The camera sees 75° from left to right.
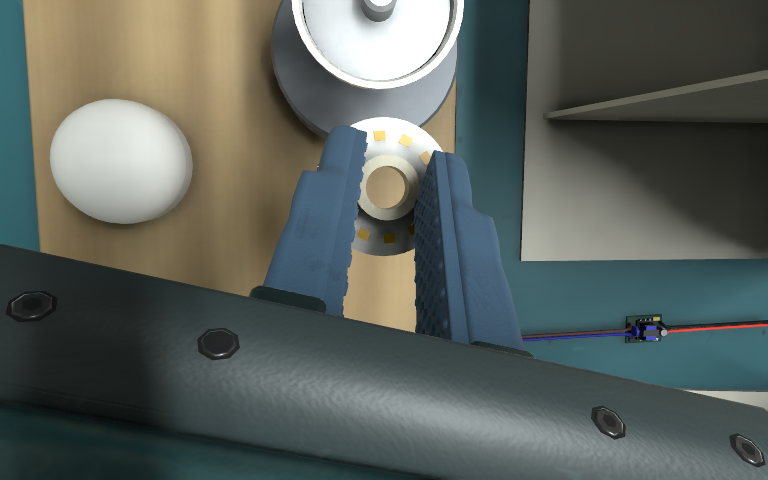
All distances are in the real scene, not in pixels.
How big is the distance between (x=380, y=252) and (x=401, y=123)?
41 millimetres

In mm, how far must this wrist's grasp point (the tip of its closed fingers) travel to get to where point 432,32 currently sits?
64

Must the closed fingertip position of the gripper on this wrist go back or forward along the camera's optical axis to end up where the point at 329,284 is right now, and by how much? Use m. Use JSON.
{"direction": "back", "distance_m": 0.060}

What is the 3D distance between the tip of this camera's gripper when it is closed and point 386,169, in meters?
0.125

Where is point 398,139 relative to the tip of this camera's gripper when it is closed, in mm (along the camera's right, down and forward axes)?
(2, -10, 8)

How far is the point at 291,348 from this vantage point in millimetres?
61

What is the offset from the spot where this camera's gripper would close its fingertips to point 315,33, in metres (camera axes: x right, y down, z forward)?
(-0.027, -0.052, 0.027)

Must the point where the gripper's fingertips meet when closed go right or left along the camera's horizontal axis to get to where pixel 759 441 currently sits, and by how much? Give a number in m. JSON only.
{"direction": "right", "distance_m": 0.050}

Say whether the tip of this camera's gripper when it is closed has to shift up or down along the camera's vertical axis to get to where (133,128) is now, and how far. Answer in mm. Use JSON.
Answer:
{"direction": "up", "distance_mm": 28}

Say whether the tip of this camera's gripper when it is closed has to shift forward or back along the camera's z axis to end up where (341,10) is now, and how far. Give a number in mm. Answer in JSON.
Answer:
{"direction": "forward", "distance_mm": 27}

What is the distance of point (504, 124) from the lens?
0.291 m

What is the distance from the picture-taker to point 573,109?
0.267 metres

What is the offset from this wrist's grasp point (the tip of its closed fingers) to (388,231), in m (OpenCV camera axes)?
(-0.001, 0.019, 0.010)

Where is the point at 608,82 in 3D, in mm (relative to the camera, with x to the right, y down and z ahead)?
(130, -91, 291)

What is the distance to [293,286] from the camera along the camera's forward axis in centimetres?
8.7

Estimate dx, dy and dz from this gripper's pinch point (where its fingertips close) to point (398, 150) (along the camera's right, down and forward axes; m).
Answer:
(0.002, -0.007, 0.008)

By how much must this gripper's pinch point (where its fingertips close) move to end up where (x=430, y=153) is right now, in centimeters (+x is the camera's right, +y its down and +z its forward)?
(1.2, -0.6, 0.9)

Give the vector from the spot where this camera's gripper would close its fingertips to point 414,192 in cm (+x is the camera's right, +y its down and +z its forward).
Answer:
(0.7, 0.7, 0.1)

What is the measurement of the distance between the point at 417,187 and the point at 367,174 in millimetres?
16

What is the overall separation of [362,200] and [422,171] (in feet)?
0.077
